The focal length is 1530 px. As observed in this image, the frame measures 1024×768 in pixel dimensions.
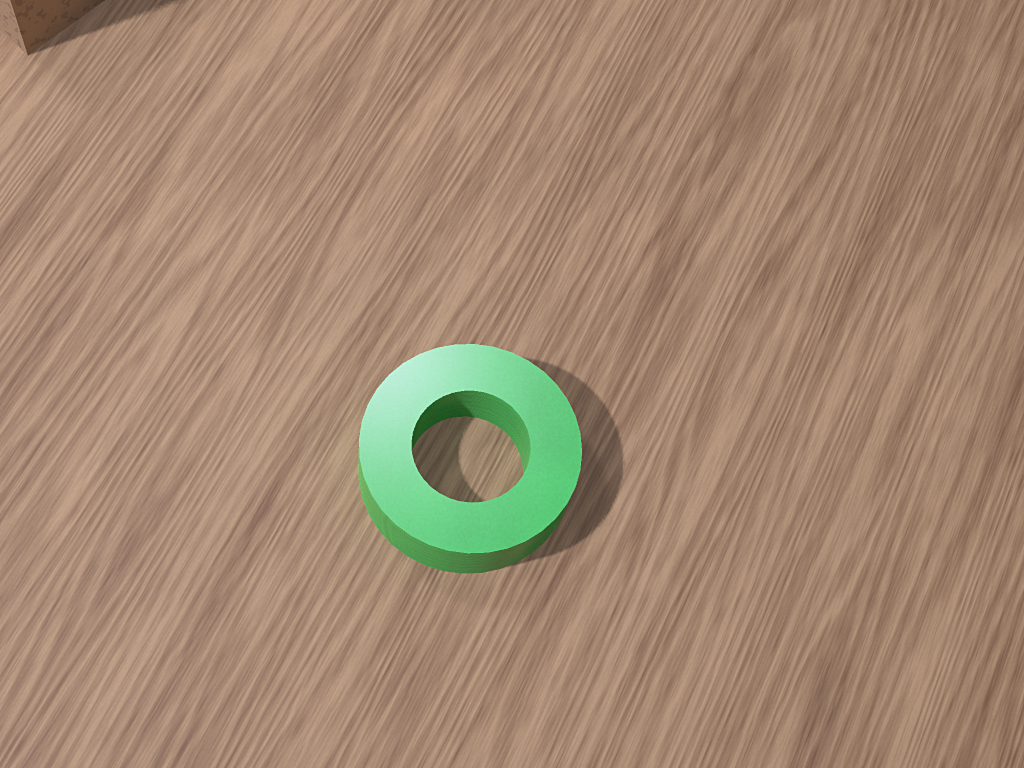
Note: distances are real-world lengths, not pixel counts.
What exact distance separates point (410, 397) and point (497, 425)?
0.03 m

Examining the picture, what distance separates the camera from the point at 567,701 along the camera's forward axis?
40.4cm

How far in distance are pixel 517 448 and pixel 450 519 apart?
0.04 metres

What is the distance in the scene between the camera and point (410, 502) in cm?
40.1

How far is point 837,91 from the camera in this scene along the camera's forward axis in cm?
49.0

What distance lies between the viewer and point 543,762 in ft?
1.30

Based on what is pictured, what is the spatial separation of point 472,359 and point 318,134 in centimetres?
9.5

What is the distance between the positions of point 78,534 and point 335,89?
0.516ft

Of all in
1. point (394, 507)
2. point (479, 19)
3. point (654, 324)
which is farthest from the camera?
point (479, 19)

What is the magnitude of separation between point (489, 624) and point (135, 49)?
20.8 cm

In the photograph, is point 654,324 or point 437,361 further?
point 654,324

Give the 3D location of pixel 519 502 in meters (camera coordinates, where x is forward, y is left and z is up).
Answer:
(0.404, -0.002, -0.031)

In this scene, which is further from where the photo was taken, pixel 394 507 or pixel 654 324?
pixel 654 324

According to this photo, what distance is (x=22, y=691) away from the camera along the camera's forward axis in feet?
1.28

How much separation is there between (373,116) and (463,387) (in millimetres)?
102

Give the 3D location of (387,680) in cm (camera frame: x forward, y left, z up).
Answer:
(40.1, 3.3, -7.8)

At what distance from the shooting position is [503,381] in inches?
16.44

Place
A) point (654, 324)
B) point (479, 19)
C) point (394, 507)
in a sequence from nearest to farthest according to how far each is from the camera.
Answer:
1. point (394, 507)
2. point (654, 324)
3. point (479, 19)

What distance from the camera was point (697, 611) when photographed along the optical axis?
1.370ft

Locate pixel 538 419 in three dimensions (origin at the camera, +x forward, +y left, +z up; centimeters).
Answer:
(41.4, -0.7, -1.0)

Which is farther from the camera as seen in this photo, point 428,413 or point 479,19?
point 479,19

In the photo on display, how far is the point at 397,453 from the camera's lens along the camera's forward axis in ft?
1.33

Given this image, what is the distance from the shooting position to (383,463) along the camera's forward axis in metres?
0.41
